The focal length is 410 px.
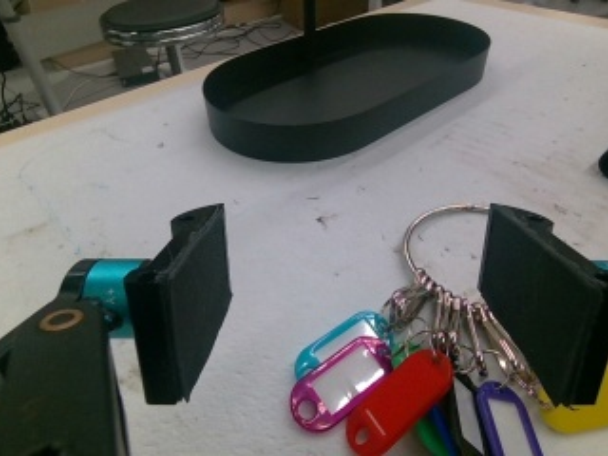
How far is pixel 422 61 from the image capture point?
431 mm

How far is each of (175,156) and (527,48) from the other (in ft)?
1.299

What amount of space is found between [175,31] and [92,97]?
3.740 ft

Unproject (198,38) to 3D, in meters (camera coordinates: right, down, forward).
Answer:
(-0.268, -0.483, 1.059)

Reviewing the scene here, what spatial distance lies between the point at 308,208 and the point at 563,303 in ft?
0.622

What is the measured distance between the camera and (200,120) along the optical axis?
0.354 meters

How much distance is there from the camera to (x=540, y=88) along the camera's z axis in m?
0.369

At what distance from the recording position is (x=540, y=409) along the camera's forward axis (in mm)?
155

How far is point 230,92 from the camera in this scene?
373mm

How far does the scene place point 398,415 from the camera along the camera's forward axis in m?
0.147

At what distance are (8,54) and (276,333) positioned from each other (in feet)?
8.784

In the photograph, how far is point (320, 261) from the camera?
0.225 metres

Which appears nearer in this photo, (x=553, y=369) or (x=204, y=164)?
(x=553, y=369)

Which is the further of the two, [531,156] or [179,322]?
[531,156]

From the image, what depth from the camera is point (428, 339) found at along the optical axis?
168 mm

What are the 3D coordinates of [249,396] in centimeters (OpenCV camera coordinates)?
(-2.2, 6.9, 17.1)

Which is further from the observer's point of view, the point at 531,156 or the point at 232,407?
the point at 531,156

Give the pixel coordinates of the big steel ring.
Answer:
(443, 236)
